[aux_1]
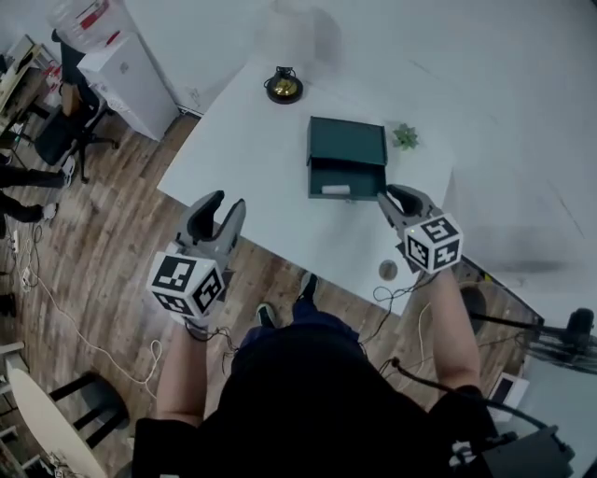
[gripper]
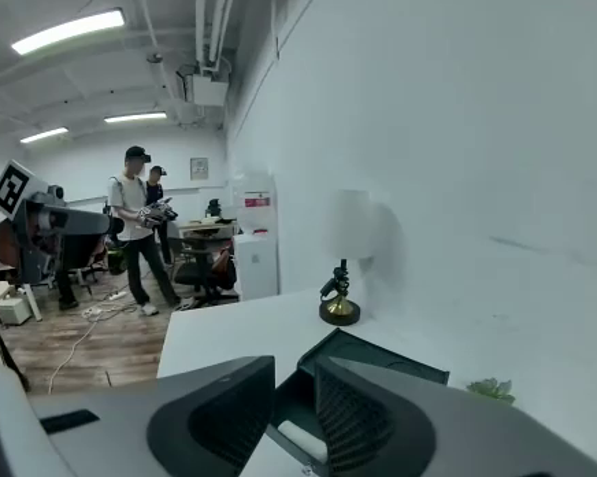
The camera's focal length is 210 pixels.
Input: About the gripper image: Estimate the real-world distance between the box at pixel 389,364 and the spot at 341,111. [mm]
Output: 785 millimeters
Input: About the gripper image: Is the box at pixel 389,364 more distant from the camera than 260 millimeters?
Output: Yes
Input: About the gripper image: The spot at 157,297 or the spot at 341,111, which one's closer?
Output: The spot at 341,111
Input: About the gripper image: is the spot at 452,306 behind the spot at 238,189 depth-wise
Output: No
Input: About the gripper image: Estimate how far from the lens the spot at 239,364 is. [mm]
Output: 89 millimeters
